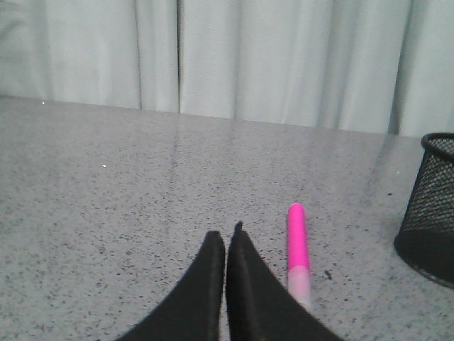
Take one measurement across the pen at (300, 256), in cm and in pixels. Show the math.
Real size ~ 1.5 cm
Endpoints: (288, 256), (308, 256)
Size in the image = 308 - 288 = 20 px
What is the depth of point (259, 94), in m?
0.665
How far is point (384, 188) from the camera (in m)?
0.426
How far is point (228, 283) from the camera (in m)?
0.098
